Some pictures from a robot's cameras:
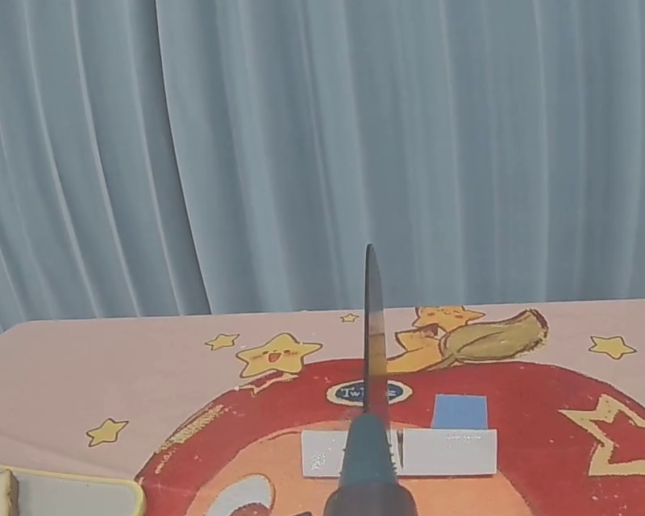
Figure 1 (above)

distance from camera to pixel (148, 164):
40 inches
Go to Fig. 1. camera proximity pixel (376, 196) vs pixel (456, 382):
Pixel (456, 382)
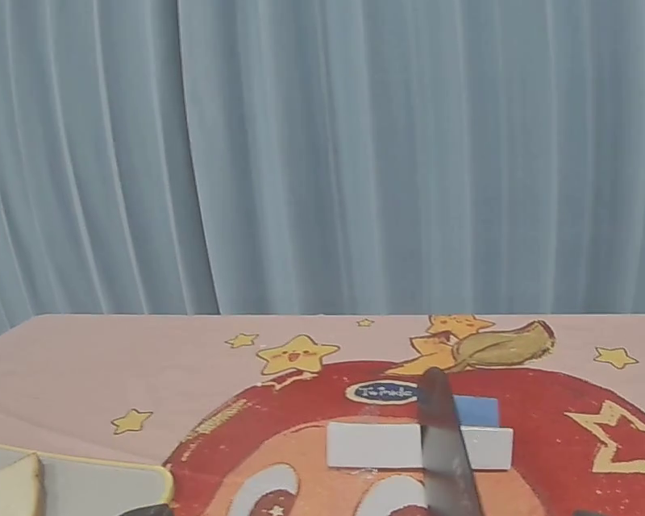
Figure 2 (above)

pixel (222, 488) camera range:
10 inches
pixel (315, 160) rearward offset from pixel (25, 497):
30 inches
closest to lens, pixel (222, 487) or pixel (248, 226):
Pixel (222, 487)
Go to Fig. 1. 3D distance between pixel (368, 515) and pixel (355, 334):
14 inches
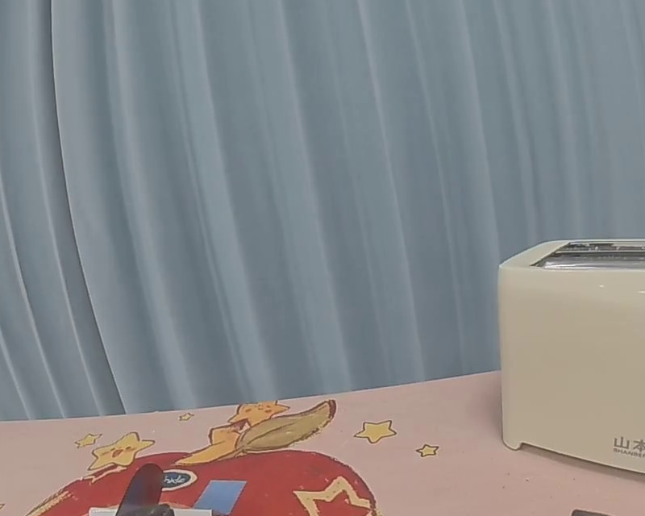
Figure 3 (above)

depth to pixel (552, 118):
34 inches
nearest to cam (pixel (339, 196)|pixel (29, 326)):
Pixel (339, 196)
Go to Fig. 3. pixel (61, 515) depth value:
13 inches
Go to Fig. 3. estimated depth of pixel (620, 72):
32 inches
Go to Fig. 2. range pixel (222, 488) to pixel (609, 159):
37 inches
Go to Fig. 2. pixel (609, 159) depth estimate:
31 inches
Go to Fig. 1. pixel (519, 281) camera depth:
35 inches
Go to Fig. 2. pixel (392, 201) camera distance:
37 inches
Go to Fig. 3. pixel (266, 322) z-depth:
40 inches
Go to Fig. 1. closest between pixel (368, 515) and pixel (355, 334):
Pixel (368, 515)
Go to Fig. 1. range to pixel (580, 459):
8 inches
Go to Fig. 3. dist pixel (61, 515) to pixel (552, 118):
44 inches
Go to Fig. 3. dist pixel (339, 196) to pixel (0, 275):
43 inches
